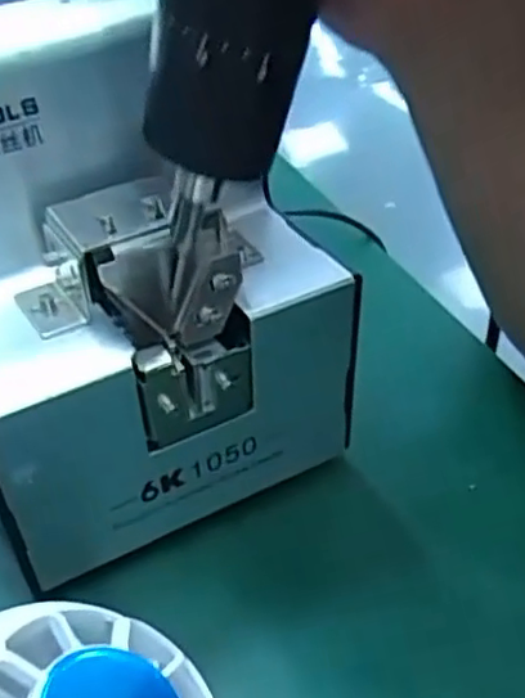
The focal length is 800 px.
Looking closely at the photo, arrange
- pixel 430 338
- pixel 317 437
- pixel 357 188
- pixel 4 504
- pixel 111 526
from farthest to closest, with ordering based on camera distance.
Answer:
1. pixel 357 188
2. pixel 430 338
3. pixel 317 437
4. pixel 111 526
5. pixel 4 504

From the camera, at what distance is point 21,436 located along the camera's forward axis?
0.703ft

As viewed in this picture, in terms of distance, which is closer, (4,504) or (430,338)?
(4,504)

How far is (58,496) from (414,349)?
0.191 metres

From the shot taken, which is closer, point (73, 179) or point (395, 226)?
point (73, 179)

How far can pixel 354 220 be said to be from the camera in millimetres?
424

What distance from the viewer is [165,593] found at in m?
0.260

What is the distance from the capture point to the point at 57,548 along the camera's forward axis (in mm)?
243

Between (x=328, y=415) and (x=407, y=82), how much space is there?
0.108 meters

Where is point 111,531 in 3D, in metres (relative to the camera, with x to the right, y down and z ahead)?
(-0.049, 0.060, 0.251)

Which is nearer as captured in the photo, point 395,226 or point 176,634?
point 176,634

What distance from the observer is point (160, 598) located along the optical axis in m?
0.258

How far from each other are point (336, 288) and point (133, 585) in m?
0.118

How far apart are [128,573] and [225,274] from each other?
105 millimetres

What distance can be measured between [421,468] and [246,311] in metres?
0.113

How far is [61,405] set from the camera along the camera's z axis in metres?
0.216

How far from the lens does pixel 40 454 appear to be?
22.0 centimetres

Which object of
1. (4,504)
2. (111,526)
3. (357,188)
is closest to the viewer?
(4,504)

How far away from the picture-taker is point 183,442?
25.0cm

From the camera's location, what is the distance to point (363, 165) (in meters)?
0.408

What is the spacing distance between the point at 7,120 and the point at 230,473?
0.407ft

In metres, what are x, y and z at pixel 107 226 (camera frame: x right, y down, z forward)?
(-0.043, -0.032, 0.232)

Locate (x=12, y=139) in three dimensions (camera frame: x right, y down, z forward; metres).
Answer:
(-0.068, -0.055, 0.233)
